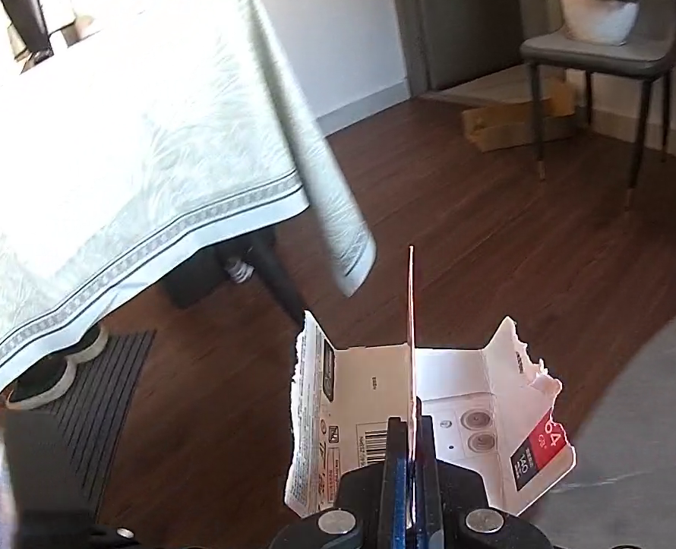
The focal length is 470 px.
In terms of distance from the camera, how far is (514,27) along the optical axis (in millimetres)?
2343

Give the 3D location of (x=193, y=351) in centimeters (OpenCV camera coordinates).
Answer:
(-35.9, 18.3, 109.9)

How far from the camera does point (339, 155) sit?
1.830 metres

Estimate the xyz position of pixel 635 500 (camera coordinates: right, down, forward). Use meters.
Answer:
(0.112, 0.087, 0.137)

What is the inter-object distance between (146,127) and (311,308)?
2.350 feet

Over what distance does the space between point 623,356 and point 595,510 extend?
764 mm

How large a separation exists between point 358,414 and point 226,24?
0.466 m

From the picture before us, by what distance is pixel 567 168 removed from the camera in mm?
1360

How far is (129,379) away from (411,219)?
881 mm

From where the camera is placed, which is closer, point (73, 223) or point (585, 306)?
point (73, 223)

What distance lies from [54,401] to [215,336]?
0.530 metres

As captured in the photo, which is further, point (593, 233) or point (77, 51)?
point (593, 233)

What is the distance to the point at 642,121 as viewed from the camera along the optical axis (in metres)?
0.969

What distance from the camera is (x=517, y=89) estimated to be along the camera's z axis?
2.040 meters

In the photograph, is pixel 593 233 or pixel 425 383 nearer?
pixel 425 383

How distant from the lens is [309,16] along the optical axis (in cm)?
179.1

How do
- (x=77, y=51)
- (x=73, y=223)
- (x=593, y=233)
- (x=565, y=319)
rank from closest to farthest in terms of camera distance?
(x=77, y=51), (x=73, y=223), (x=565, y=319), (x=593, y=233)

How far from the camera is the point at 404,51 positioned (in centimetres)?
213.3

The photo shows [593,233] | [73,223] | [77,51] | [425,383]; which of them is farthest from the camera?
[593,233]

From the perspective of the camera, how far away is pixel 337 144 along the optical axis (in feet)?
6.393

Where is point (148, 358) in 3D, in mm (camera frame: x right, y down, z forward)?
(-498, 206, 1130)

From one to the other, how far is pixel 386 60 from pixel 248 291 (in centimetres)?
146.1

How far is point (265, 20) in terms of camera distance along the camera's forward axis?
1.547 ft
